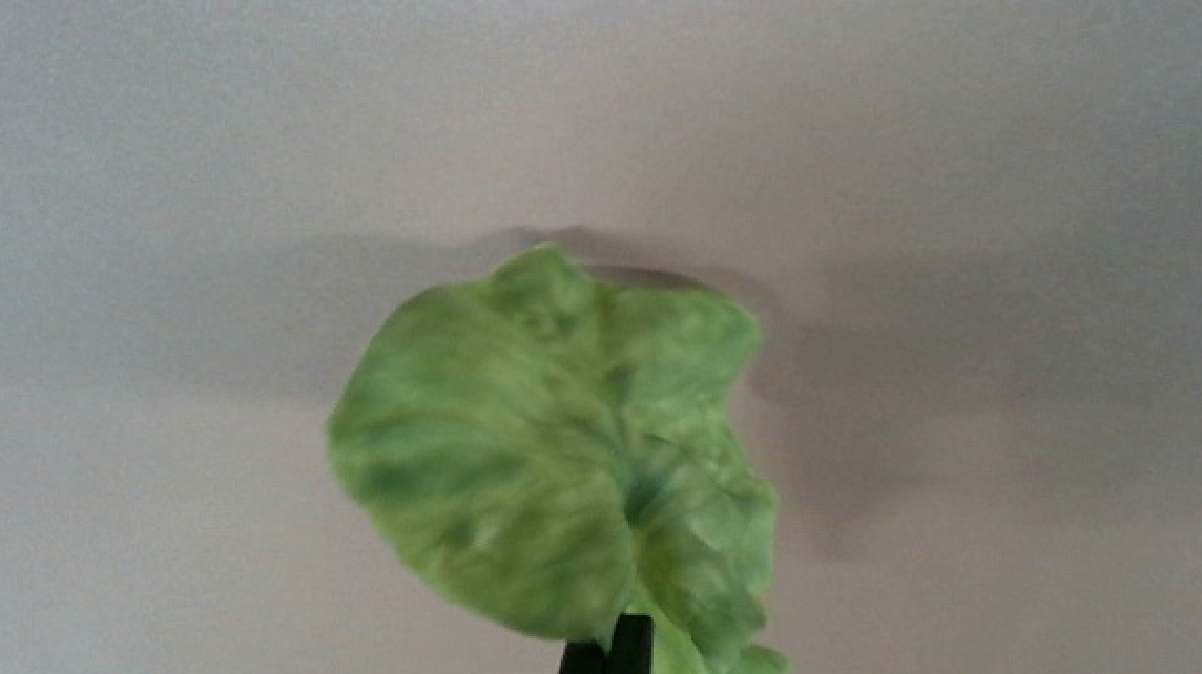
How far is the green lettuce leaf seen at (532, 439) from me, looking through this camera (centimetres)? 16.7 centimetres
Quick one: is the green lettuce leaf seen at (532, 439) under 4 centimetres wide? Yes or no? no
